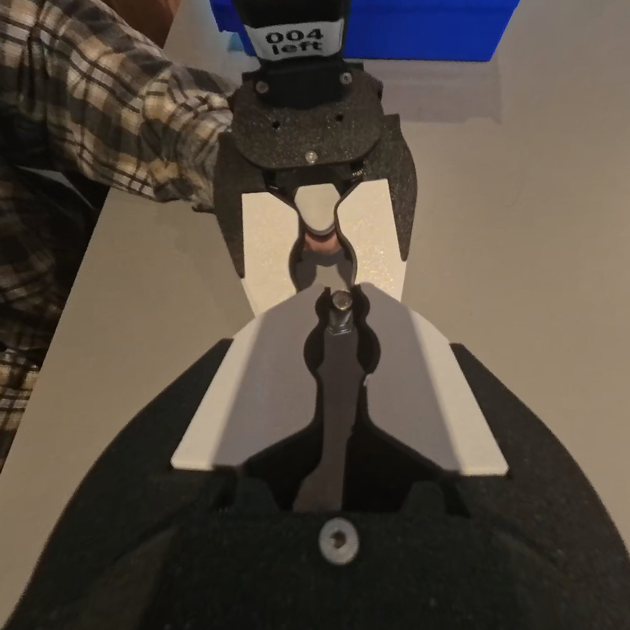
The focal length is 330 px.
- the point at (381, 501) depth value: 0.219 m.
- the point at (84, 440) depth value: 0.256 m.
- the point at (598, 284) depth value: 0.248 m.
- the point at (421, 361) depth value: 0.086 m.
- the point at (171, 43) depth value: 0.390 m.
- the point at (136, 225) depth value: 0.314 m.
